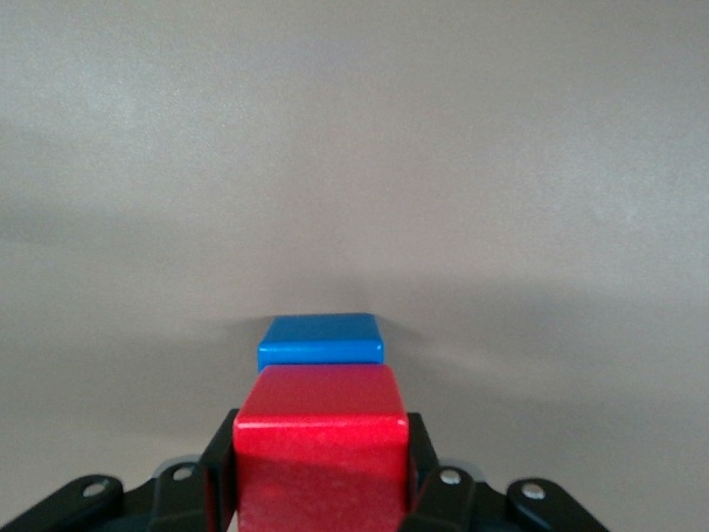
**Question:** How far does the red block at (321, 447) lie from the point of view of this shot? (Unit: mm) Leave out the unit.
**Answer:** 129

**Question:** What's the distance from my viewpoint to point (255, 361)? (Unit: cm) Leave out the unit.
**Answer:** 22.0

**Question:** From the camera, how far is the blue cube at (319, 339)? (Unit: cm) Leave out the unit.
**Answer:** 18.0

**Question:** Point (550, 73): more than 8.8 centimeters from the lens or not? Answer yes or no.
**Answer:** Yes.

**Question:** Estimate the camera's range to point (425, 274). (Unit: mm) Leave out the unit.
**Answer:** 218

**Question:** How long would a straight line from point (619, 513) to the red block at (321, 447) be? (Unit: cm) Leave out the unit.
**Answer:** 20.4

